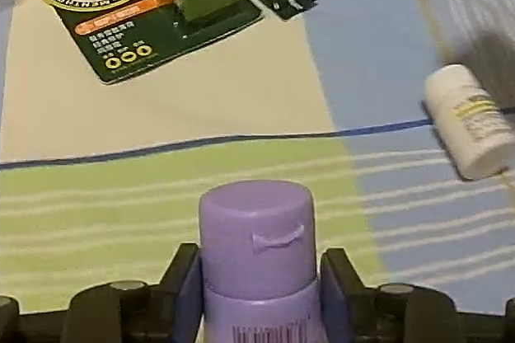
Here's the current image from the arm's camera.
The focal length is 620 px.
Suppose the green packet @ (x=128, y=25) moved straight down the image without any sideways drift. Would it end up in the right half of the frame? no
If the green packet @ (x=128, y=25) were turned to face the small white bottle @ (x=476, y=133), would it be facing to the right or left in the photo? right
